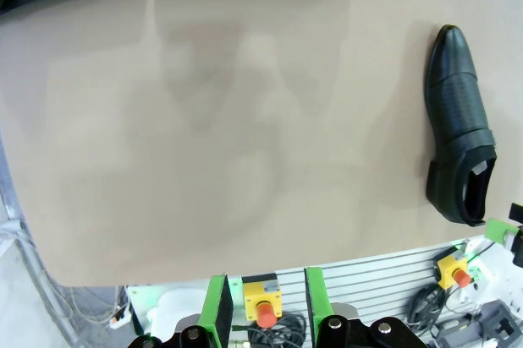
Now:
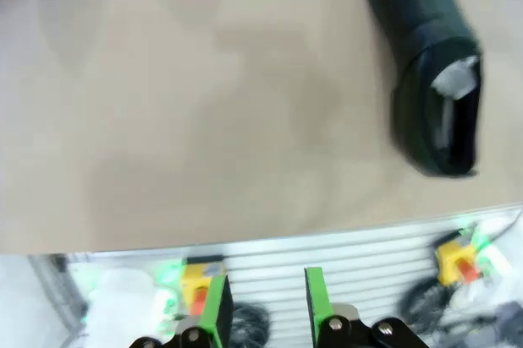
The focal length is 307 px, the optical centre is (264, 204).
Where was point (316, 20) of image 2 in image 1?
[390, 113]
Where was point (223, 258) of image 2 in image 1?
[276, 275]
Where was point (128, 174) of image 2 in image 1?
[239, 221]
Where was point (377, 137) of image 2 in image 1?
[416, 192]
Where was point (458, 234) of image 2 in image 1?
[455, 249]
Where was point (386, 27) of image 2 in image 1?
[437, 124]
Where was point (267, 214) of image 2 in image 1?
[339, 247]
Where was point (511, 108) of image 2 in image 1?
[504, 164]
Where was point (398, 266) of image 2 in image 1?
[407, 276]
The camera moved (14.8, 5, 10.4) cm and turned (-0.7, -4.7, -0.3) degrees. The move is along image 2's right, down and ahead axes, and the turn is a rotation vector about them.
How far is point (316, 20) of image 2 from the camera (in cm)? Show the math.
Match in image 1: (390, 113)
Lens distortion: too large to triangulate
Estimated depth ~ 25.2 cm
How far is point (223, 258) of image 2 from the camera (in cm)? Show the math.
Match in image 1: (276, 275)
Lens distortion: small
Corrected for the turn = (276, 275) rotated by (0.7, 4.7, 0.3) degrees = (301, 272)
Parallax in x = 301 - 223 = 78 px
Pixels from centre = 301 - 264 = 37 px
Depth = (focal length * move right - pixels from centre * move ahead) / parallax = (307 * 14.8 - 37 * 10.4) / 78 = (4543.6 - 384.8) / 78 = 4158.8 / 78 = 53.3 cm
